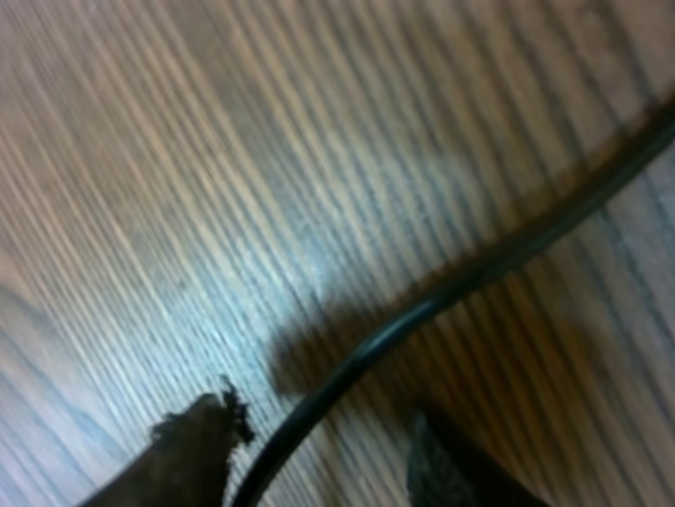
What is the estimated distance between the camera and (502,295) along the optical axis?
8.7 centimetres

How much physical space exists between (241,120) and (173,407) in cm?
7.7

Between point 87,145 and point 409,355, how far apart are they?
0.092m

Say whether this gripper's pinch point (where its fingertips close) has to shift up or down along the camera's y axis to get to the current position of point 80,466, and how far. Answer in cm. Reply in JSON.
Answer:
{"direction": "down", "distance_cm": 3.2}

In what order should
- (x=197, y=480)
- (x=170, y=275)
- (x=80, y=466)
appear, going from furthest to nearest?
(x=80, y=466)
(x=170, y=275)
(x=197, y=480)

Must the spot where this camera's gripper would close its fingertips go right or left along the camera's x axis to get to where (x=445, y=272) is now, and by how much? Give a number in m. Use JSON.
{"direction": "right", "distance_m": 0.024}

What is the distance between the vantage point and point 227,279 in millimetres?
106

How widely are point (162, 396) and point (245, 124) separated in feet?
0.246

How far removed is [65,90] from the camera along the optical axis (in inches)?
4.28

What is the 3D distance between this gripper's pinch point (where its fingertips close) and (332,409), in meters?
0.010

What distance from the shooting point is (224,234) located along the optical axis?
0.103 m

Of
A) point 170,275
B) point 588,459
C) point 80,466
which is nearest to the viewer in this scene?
point 588,459

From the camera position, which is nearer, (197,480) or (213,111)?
(197,480)

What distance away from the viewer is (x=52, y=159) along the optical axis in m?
0.115

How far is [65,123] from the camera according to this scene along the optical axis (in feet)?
0.364

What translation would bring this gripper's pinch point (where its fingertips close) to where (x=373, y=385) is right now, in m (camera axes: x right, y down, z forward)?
(0.011, -0.006, 0.005)

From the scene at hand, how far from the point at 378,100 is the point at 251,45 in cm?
2.9

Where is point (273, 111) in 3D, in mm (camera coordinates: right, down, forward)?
(-13, -29, 93)

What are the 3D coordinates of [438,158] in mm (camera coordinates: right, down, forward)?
(19, -18, 85)

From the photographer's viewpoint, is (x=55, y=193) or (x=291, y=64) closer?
(x=291, y=64)

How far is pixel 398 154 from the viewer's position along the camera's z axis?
0.087 meters

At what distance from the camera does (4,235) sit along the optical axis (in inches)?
4.97

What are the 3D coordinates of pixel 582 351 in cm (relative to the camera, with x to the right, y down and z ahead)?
(4.5, 1.8, 8.5)

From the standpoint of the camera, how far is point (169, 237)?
0.108 metres

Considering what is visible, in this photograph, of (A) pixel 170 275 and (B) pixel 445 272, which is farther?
(A) pixel 170 275

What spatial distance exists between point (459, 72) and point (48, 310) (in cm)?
12.4

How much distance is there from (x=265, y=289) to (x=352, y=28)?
0.057 metres
